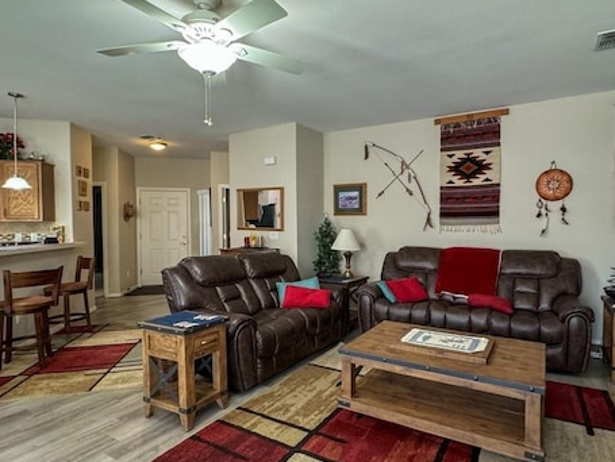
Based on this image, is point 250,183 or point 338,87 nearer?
point 338,87

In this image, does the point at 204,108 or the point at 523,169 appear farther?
the point at 204,108

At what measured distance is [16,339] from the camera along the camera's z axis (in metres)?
3.56

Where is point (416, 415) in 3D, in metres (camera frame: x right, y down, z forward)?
(0.66, 1.09, 1.97)

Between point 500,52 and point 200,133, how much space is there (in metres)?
4.21

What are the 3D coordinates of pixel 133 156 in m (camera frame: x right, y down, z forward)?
(-3.26, -1.44, 7.29)

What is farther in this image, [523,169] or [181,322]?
[523,169]

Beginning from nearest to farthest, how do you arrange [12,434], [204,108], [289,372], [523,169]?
1. [12,434]
2. [289,372]
3. [523,169]
4. [204,108]

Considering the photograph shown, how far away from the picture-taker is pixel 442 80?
121 inches

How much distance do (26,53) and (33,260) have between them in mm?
2311

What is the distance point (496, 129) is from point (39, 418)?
4771 millimetres

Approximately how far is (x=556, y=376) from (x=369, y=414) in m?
1.81

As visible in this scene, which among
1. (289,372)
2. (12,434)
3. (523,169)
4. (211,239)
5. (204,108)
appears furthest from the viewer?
(211,239)

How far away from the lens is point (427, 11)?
2.03 m

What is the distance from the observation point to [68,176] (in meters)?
5.09

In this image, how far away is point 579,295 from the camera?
9.73ft

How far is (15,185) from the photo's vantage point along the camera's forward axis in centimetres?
425

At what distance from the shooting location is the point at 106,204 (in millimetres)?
6710

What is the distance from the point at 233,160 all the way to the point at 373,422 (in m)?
4.17

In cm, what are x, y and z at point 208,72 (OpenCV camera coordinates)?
(-54, -91, 212)

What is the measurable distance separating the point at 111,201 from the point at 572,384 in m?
7.12

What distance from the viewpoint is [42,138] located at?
16.5ft

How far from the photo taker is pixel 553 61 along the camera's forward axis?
2568mm
